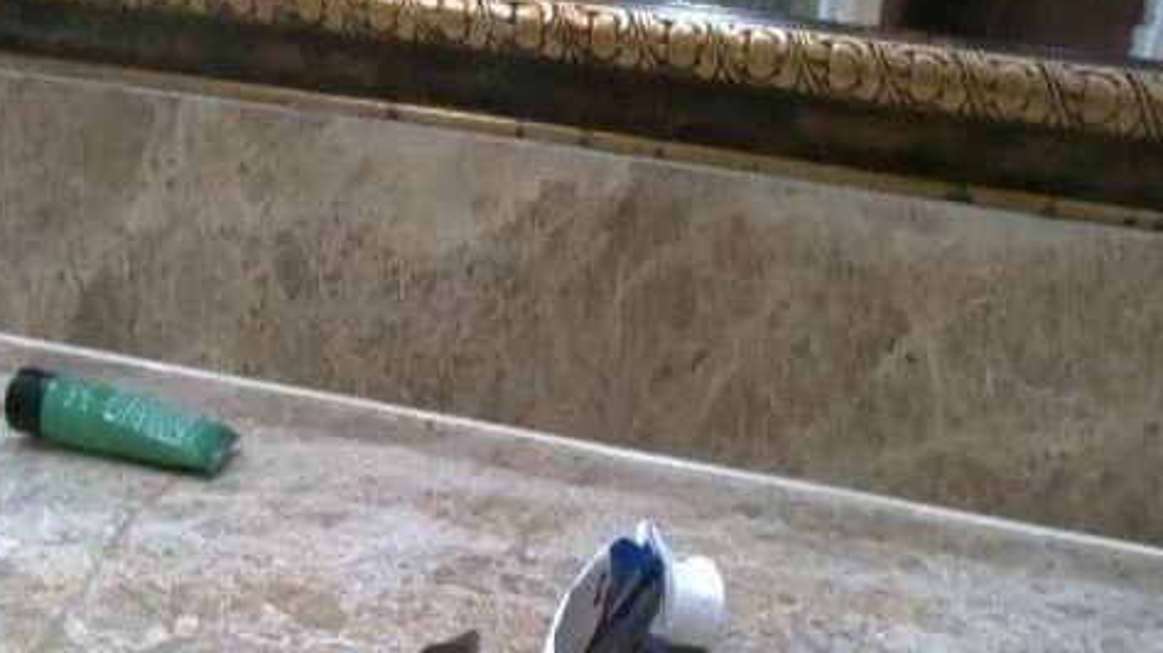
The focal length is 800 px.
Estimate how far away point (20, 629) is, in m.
0.260
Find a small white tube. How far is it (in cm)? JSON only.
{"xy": [594, 637], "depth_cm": 27.4}
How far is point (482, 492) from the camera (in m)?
0.389
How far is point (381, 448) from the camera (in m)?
0.418
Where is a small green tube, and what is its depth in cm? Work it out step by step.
Position in the image: (126, 421)
Endpoints: (4, 396), (233, 453)
Size in pixels = √((233 - 4)² + (453 - 396)²) = 236 px
Physical size ≈ 10.4 cm
Depth = focal length × physical size / size in pixels = 800 × 10.4 / 236 = 35.3 cm
